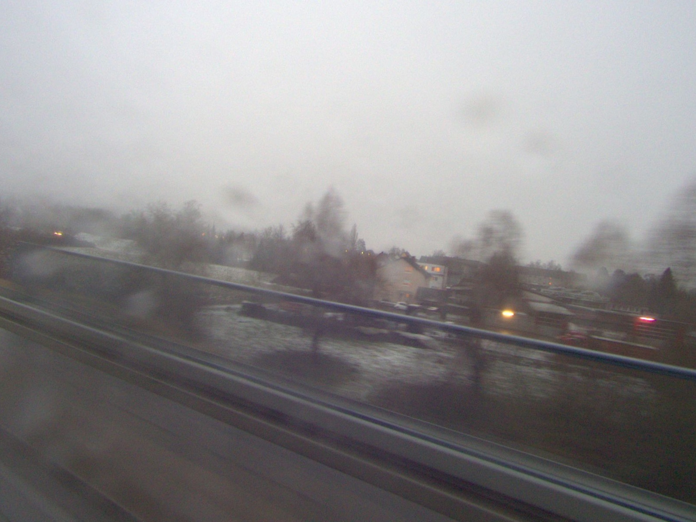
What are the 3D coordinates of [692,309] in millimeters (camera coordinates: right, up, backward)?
(17300, -2353, -21769)

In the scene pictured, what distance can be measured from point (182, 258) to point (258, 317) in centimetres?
2101

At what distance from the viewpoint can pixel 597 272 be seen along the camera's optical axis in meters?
29.8

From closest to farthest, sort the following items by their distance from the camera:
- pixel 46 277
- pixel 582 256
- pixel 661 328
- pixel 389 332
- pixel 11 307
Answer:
pixel 389 332 < pixel 11 307 < pixel 46 277 < pixel 661 328 < pixel 582 256

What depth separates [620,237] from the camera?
28.2 metres

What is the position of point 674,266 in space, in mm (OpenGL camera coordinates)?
(13946, -210, -18608)

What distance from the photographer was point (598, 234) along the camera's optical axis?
29.9 m

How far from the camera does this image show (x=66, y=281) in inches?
241

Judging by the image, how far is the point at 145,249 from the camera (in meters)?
23.6

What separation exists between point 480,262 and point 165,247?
23.0 metres

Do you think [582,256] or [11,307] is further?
[582,256]

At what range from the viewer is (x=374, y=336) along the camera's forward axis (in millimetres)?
3507

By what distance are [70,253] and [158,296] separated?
2146 mm

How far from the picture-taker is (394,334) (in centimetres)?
342

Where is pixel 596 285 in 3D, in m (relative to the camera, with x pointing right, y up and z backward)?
(16.97, -1.60, -29.63)

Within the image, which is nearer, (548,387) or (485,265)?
(548,387)

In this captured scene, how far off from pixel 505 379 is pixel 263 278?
44.1 feet

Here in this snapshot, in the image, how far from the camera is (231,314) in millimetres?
4360

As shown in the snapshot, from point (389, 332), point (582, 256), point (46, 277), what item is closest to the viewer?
point (389, 332)

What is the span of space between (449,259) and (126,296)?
32150 millimetres

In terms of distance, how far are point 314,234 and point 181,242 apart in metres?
16.0

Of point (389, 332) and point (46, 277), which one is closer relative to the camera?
point (389, 332)

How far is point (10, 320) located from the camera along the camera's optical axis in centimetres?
416
